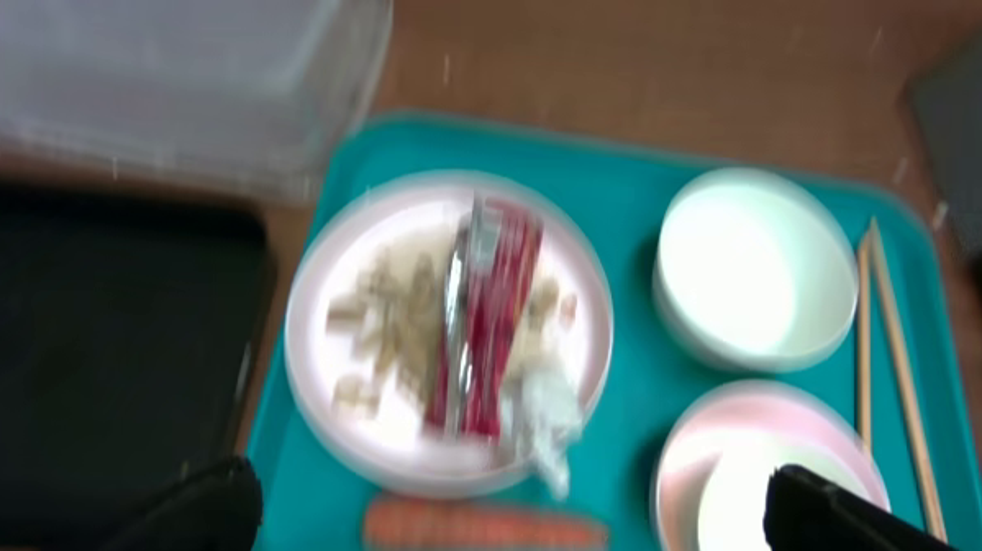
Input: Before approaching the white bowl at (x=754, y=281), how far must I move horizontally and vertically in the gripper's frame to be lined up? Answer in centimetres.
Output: Move the gripper 16.0 centimetres to the right and 7.4 centimetres down.
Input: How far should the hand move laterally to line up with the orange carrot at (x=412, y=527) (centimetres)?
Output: It comes to 4.9 centimetres to the left.
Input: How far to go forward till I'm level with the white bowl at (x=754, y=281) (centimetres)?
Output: 25.1 centimetres ahead.
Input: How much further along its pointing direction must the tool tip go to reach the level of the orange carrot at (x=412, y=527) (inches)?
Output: 4.4 inches from the fingertips.
